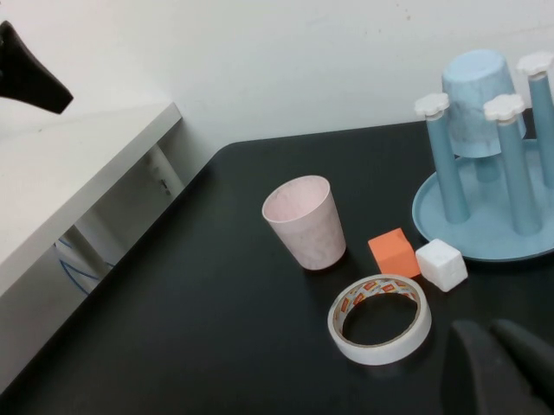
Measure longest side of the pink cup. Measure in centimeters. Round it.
10 cm
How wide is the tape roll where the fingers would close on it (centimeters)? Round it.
8 cm
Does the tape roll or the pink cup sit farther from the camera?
the pink cup
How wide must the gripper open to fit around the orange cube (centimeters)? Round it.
3 cm
